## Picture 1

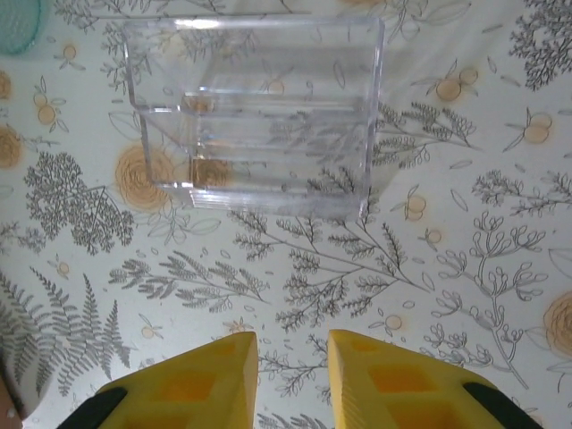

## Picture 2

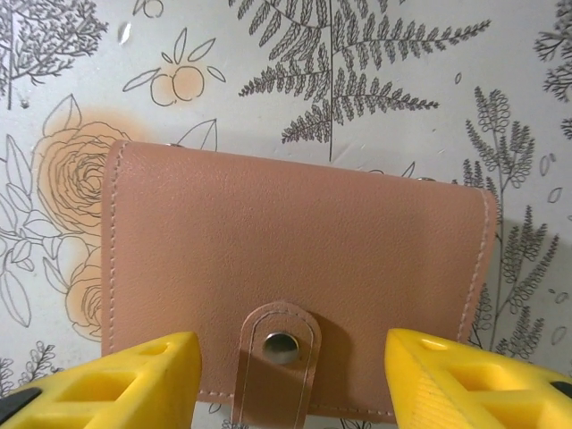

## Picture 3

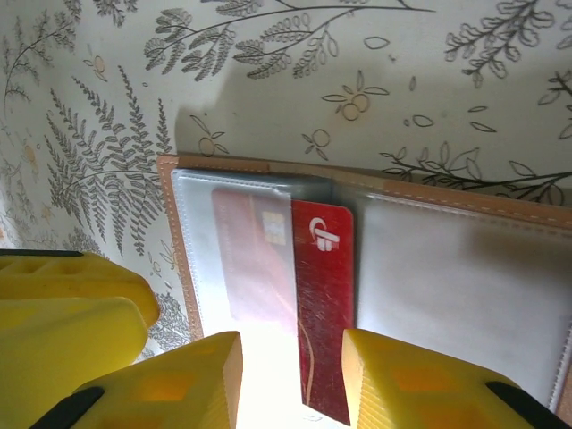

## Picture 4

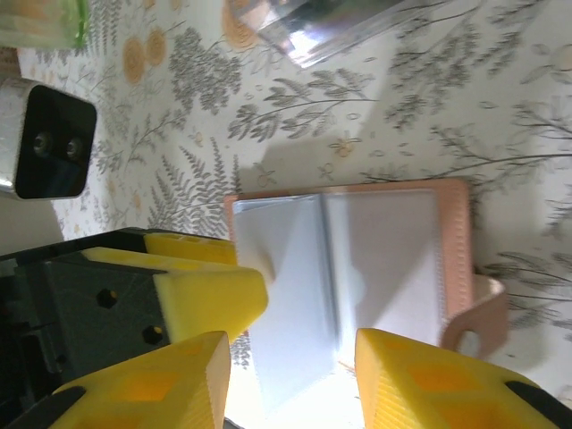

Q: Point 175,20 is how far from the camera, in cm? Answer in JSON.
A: {"value_cm": 26.2}
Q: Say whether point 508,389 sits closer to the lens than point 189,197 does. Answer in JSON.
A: {"value": true}
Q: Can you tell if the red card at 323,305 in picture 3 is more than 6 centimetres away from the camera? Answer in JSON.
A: {"value": true}
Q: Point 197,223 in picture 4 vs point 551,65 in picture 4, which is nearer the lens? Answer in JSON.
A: {"value": "point 551,65 in picture 4"}
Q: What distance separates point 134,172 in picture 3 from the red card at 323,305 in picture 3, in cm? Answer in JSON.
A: {"value_cm": 11.7}
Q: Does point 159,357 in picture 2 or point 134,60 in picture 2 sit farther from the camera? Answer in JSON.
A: {"value": "point 134,60 in picture 2"}
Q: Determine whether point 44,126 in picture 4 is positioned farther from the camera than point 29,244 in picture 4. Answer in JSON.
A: {"value": false}
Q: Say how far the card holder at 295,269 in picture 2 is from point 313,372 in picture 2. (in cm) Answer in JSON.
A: {"value_cm": 2.9}
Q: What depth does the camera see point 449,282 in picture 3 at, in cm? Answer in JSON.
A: {"value_cm": 9.7}
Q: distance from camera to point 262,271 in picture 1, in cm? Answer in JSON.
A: {"value_cm": 21.2}
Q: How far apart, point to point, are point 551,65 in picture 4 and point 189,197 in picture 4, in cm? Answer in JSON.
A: {"value_cm": 24.4}
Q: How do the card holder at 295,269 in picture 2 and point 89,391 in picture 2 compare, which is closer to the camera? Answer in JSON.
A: {"value": "point 89,391 in picture 2"}
